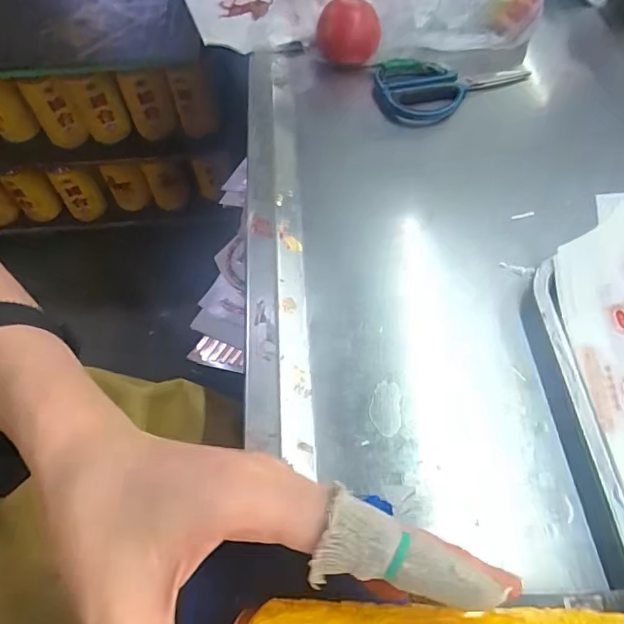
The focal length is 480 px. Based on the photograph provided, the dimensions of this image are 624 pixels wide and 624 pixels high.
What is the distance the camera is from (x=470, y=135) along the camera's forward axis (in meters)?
0.51

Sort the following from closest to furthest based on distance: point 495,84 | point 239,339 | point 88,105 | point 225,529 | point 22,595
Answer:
point 225,529 → point 22,595 → point 495,84 → point 239,339 → point 88,105

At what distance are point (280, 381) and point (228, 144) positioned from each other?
829 mm

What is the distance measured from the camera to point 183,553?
0.521 feet

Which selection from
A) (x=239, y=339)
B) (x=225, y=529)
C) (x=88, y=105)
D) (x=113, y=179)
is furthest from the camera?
(x=113, y=179)

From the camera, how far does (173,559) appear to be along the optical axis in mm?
158

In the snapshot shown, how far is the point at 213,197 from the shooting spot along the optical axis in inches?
45.45

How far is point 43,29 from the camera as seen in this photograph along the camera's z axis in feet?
3.24

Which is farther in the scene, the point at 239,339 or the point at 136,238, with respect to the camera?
the point at 136,238

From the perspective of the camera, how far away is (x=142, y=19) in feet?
2.99

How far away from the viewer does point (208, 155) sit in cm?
106.2

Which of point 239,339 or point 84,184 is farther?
point 84,184

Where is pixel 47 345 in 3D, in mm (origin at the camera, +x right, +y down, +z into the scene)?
(-138, 17, 247)

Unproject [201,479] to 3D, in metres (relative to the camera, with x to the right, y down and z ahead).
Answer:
(-0.039, 0.059, 0.168)

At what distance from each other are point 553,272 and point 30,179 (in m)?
1.12

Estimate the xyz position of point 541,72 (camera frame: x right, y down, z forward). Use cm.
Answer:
(37.0, -38.7, 77.7)

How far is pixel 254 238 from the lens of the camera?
0.38 metres

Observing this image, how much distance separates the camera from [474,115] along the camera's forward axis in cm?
50.3

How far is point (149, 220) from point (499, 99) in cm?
89.5

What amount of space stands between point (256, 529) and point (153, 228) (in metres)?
1.13

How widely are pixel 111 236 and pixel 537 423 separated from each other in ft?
3.70

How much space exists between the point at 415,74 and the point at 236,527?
0.48 m

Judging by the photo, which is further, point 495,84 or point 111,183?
point 111,183
